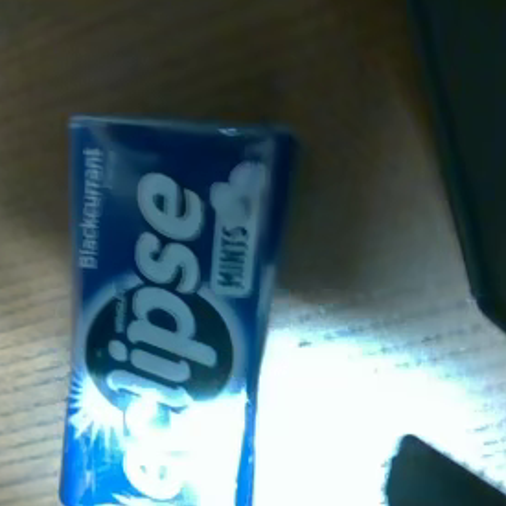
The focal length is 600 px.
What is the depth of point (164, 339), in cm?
10.5
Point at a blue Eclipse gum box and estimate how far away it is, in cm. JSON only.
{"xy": [181, 183], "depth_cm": 9.9}
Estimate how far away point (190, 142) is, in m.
0.097
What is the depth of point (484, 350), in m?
0.122
